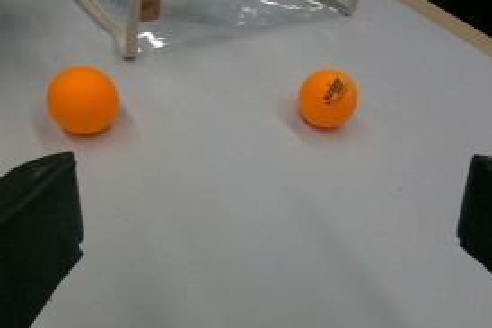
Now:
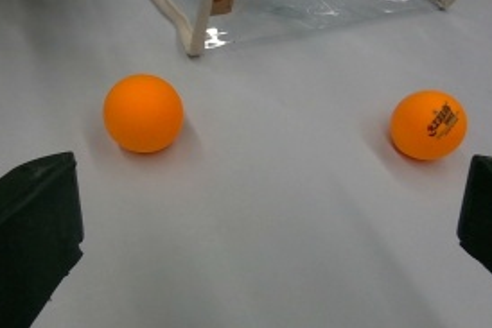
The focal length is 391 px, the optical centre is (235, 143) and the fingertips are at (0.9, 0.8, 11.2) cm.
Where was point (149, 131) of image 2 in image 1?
[89, 115]
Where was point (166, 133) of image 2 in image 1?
[104, 116]
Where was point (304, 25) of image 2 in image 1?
[227, 31]
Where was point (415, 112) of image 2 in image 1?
[315, 87]
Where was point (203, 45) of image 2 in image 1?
[136, 48]
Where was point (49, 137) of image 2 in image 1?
out of view
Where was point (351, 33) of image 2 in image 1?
[268, 36]
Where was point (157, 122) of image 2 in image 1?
[95, 107]
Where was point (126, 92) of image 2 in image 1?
[66, 81]
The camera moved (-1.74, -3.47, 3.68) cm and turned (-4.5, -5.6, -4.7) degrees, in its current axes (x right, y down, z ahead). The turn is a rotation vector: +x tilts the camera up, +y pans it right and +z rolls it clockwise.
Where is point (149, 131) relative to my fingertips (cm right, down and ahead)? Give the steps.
Same point in image 1: (89, 115)
Lens distortion: small
Without the rotation = (89, 115) rotated by (4.5, 5.6, 4.7) degrees = (134, 75)
Shift in y = 75 - 131 = -56 px
Pixels from centre = 75 - 143 = -68 px
Depth = (focal length · move down - pixels from centre · move ahead) / shift = (391 · (-3.47) - (-68) · 3.68) / (-56) = (-1356.77 - (-250.24)) / (-56) = -1106.53 / (-56) = 19.8 cm
Right of the camera = (x - centre x) · depth / focal length = (149 - 235) · 19.8 / 391 = -4.4 cm
Down from the camera = (y - centre y) · depth / focal length = (131 - 143) · 19.8 / 391 = -0.6 cm
From the fingertips = (right, down, depth) - fingertips = (-4.4, -0.6, 19.8) - (0.9, 0.8, 11.2) = (-5.3, -1.4, 8.6) cm
Is that point where the fingertips would close? no
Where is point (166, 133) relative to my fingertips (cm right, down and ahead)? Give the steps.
Same point in image 1: (104, 116)
Lens distortion: small
Without the rotation = (104, 116) rotated by (4.5, 5.6, 4.7) degrees = (148, 77)
Shift in y = 77 - 133 = -56 px
Pixels from centre = 77 - 143 = -66 px
Depth = (focal length · move down - pixels from centre · move ahead) / shift = (391 · (-3.47) - (-66) · 3.68) / (-56) = (-1356.77 - (-242.88)) / (-56) = -1113.89 / (-56) = 19.9 cm
Right of the camera = (x - centre x) · depth / focal length = (166 - 235) · 19.9 / 391 = -3.5 cm
Down from the camera = (y - centre y) · depth / focal length = (133 - 143) · 19.9 / 391 = -0.5 cm
From the fingertips = (right, down, depth) - fingertips = (-3.5, -0.5, 19.9) - (0.9, 0.8, 11.2) = (-4.4, -1.3, 8.7) cm
Is that point where the fingertips would close? no
